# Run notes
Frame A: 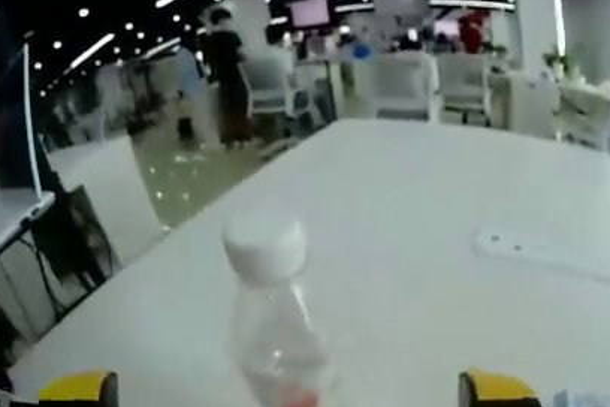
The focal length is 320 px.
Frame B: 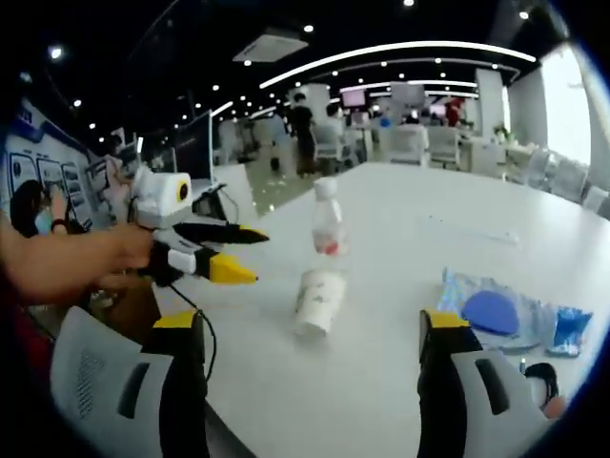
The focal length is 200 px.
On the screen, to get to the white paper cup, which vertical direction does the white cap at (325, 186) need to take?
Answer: Down
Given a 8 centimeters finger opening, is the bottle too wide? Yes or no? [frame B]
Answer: No
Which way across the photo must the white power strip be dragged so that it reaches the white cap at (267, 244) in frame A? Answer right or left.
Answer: Left
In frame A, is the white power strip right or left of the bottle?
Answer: Right
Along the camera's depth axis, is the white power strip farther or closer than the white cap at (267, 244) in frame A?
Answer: Farther
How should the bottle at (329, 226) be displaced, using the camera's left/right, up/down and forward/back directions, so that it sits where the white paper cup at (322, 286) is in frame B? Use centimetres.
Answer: Left by 1.2 centimeters, down by 7.9 centimeters, back by 3.8 centimeters
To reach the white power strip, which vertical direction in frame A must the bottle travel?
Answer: Up
